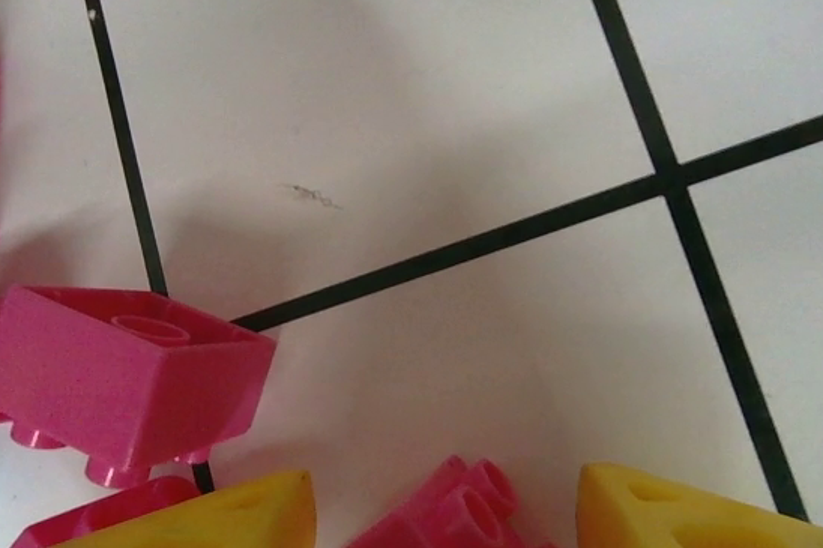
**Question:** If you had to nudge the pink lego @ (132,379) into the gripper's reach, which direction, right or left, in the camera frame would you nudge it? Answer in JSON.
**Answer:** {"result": "right"}

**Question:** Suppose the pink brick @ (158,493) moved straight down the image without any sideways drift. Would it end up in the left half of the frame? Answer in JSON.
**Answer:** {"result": "yes"}

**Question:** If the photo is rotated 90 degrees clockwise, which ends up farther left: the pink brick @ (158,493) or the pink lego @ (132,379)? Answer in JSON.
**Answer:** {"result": "the pink brick"}

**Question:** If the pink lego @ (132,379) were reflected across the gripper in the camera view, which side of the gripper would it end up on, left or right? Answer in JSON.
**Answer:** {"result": "right"}

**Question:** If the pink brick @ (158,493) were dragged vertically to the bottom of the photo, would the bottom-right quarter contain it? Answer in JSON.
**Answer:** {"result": "no"}

